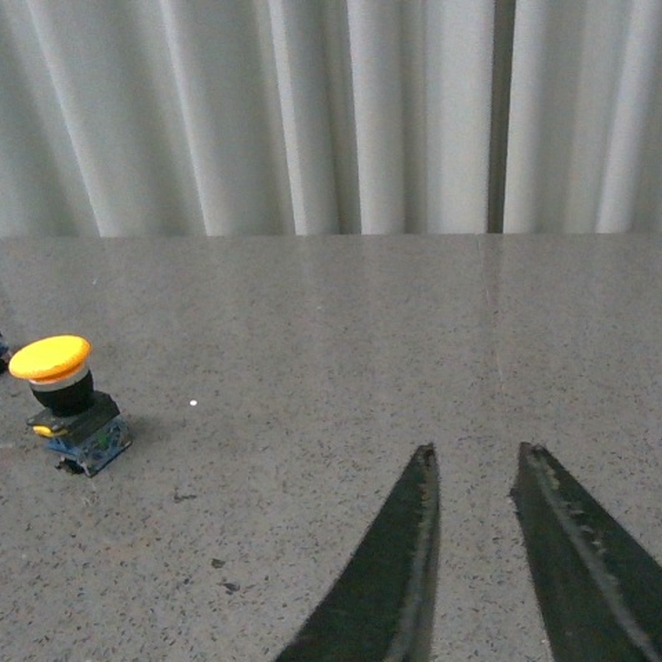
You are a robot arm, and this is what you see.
**Forward gap along the gripper's pointing direction between gripper tips and the yellow cap at column 47, row 359? A rough figure will do.**
About 7 inches

**How far to the side of the end effector does the yellow cap at column 47, row 359 lie? A rough figure will do.**
Left: 8 inches

